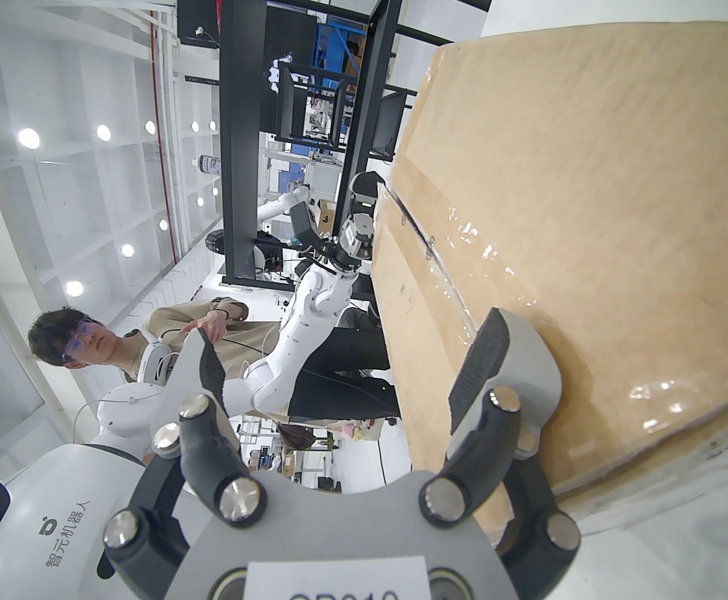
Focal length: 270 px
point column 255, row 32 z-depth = 25.7 inches.
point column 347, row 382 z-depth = 35.1 inches.
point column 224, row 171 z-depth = 26.0 inches.
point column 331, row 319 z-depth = 24.6 inches.
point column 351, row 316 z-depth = 57.7 inches.
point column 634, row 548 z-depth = 6.8 inches.
